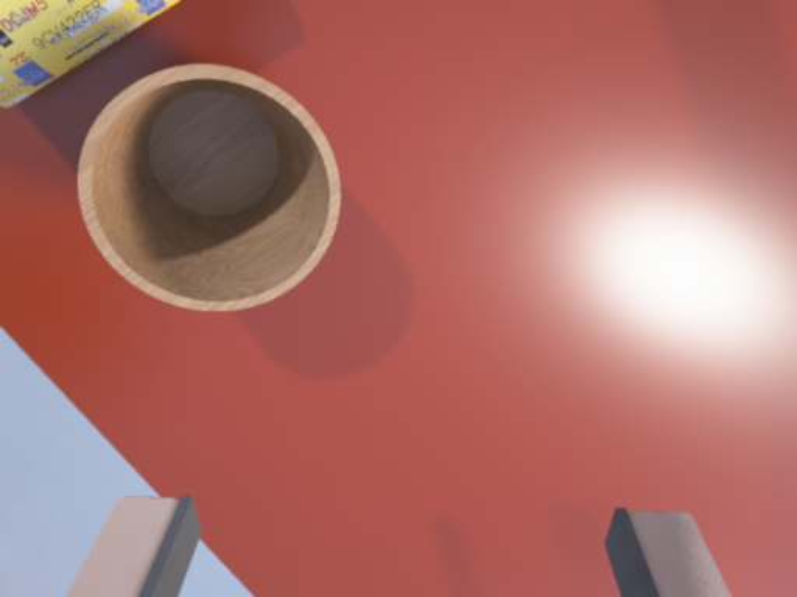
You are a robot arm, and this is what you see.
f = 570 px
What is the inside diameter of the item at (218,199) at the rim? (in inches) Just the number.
4
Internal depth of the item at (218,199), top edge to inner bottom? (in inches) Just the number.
3
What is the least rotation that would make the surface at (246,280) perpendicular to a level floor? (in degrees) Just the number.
3
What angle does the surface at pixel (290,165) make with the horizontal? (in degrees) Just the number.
77
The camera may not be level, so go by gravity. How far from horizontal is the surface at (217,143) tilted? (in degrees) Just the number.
0
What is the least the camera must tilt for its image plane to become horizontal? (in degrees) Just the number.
30
